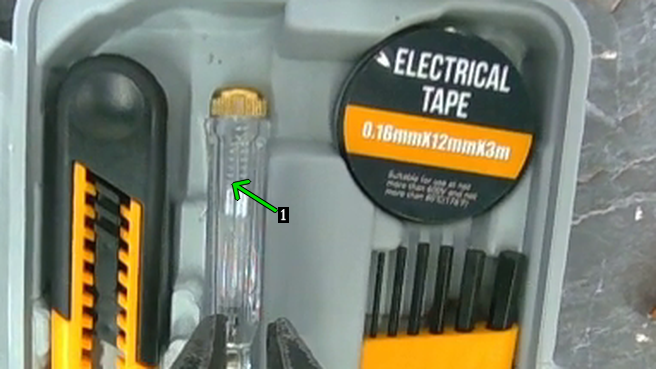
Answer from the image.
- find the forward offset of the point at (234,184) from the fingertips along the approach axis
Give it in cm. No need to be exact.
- 3cm
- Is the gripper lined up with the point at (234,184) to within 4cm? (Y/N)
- Y
